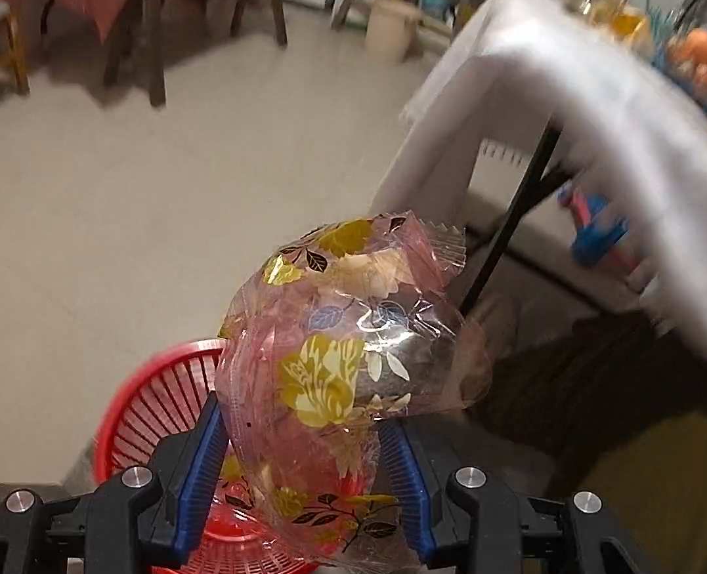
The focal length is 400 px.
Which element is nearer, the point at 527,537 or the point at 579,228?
the point at 527,537

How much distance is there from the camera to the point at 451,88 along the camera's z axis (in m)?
0.171

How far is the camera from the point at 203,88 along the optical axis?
127.4 centimetres

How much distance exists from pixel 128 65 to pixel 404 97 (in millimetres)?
1139

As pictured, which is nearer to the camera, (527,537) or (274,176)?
(527,537)

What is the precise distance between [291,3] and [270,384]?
272.7 centimetres

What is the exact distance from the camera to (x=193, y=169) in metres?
1.027

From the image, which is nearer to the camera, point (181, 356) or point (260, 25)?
point (181, 356)

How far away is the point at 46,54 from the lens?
1245mm

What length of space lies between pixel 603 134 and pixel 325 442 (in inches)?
6.33

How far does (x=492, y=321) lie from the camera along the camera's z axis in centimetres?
64.8

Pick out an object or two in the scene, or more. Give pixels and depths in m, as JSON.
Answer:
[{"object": "counter", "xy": [633, 141], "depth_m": 0.143}, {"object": "wrapper", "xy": [344, 377], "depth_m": 0.098}, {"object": "basket", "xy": [167, 403], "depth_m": 0.318}]

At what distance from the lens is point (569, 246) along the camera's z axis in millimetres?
1318

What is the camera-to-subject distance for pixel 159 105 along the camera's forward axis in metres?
1.161

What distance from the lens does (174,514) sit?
62 mm

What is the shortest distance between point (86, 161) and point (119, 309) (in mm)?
543

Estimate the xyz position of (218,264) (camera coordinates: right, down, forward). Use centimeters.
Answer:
(-30.2, -5.3, 87.7)

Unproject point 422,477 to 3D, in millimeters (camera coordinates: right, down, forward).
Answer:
(16, 40, 78)
